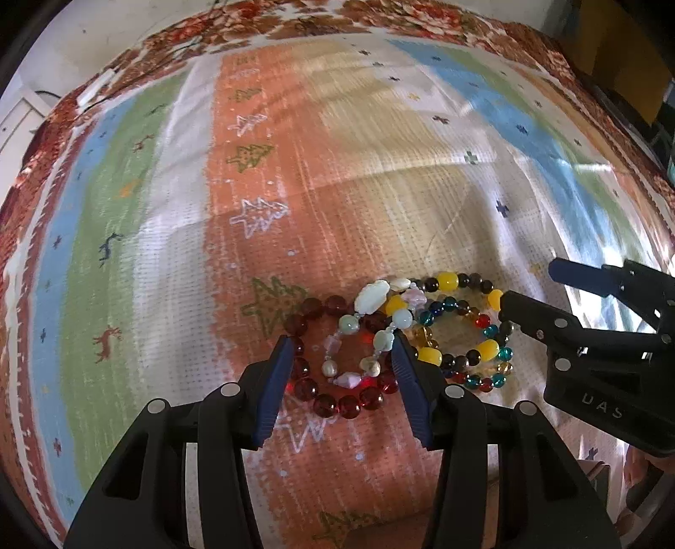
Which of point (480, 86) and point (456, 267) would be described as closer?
point (456, 267)

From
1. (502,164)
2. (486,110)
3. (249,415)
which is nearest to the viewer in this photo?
(249,415)

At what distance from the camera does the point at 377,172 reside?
0.613 ft

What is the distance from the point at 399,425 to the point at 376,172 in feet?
0.570

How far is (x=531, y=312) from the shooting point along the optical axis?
105 mm

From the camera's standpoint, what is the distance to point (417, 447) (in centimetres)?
11.7

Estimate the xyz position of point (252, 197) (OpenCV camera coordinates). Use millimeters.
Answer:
(-67, -61, 180)

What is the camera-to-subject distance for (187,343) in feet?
0.439

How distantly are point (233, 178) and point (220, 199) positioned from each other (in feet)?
0.076

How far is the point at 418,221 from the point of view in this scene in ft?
0.564

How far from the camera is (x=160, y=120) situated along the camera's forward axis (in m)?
0.227

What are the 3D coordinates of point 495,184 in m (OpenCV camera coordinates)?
(0.134, -0.082, 0.187)

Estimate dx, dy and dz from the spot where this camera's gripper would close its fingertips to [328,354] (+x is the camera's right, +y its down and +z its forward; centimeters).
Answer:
(-0.7, 0.7, 0.7)

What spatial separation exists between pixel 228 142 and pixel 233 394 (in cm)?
22.4

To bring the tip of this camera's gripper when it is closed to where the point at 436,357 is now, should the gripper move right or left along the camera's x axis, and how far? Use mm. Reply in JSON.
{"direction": "right", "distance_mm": 50}

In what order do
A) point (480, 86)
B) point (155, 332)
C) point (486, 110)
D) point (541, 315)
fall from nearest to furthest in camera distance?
point (541, 315) < point (155, 332) < point (486, 110) < point (480, 86)

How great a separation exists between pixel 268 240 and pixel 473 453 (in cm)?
15.9

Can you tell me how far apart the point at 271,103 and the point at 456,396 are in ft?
0.990

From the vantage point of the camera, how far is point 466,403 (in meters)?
0.068

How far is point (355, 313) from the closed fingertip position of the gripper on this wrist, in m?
0.024

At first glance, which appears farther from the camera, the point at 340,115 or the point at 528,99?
the point at 528,99

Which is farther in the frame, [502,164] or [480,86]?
[480,86]

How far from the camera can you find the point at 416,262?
0.530ft

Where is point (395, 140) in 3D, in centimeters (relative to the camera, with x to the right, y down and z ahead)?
(4.7, -12.1, 20.2)

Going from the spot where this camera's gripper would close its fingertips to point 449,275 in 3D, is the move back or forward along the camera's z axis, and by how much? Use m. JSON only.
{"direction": "forward", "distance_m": 0.023}

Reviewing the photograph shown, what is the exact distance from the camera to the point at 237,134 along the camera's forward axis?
21.0 cm
